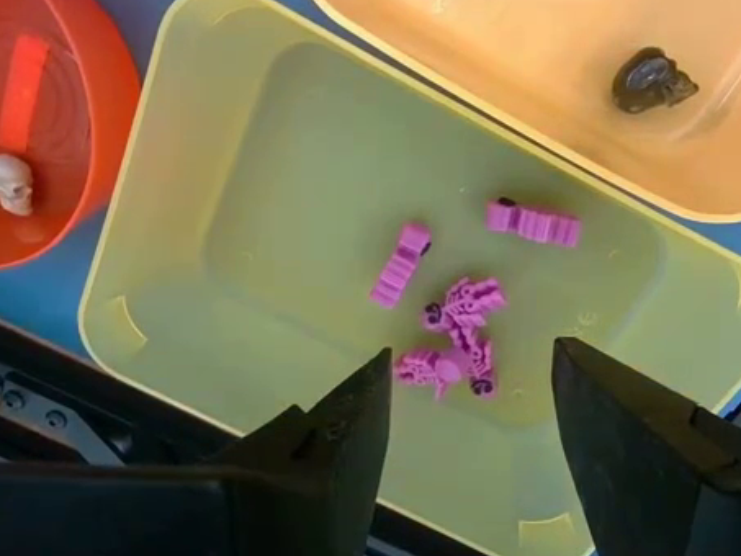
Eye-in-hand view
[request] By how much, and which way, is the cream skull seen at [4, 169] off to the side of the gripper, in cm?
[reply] 17.1 left
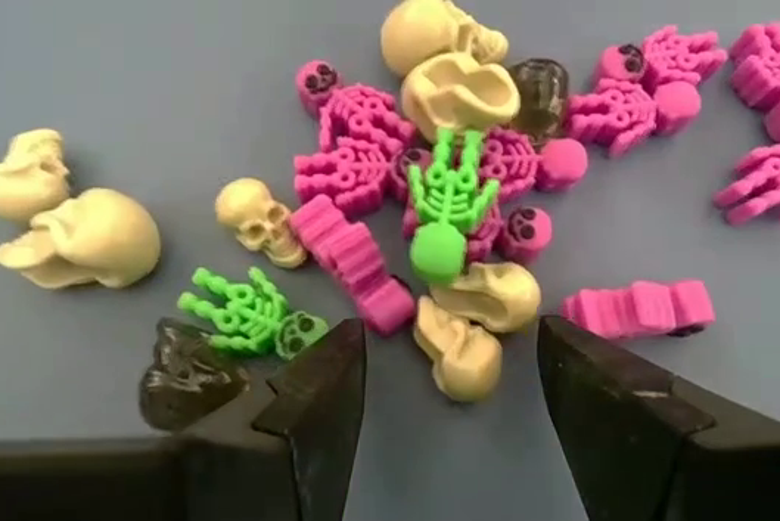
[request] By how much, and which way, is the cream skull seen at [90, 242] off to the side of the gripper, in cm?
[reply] 7.7 left
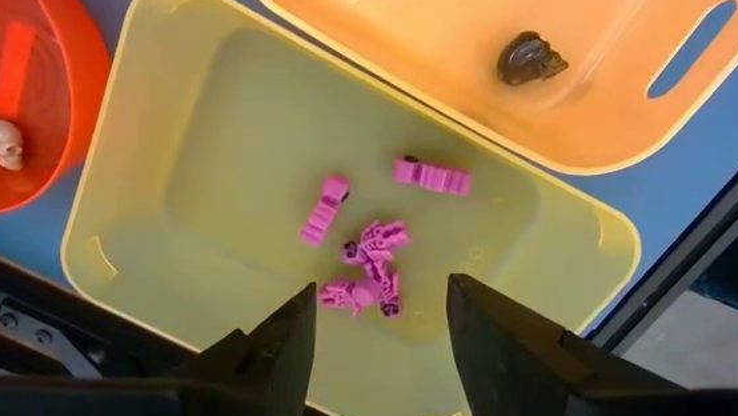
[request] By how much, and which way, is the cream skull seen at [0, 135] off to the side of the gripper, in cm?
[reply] 17.1 left
